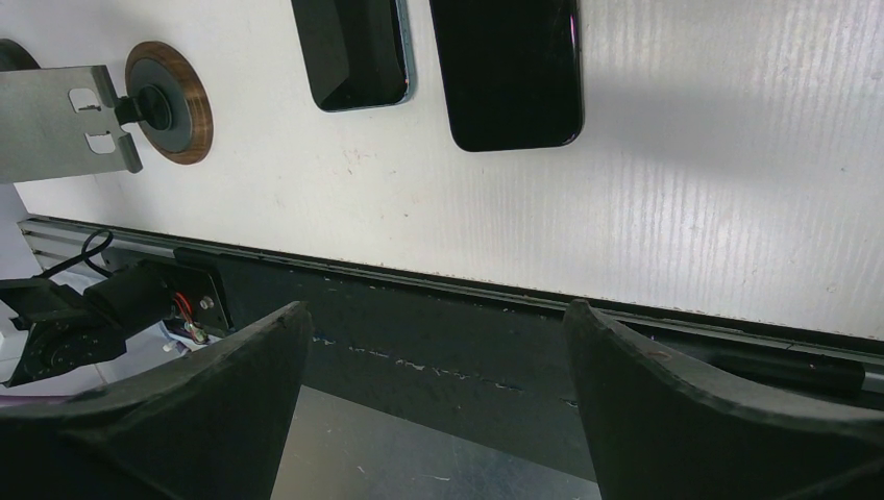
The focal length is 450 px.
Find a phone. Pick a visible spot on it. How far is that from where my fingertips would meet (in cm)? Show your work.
Where the fingertips would meet: pixel (438, 308), depth: about 14.9 cm
Phone: pixel (508, 42), depth: about 21.7 cm
Ahead = object depth - fingertip depth = 21.7 - 14.9 = 6.8 cm
Right of the fingertips: about 3.3 cm
Down from the fingertips: about -12.1 cm
Straight-line distance = sqrt(ahead^2 + right^2 + down^2) = sqrt(6.8^2 + 3.3^2 + (-12.1)^2) = 14.3 cm
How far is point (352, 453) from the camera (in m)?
0.46
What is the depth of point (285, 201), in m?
0.35
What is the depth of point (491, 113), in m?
0.24
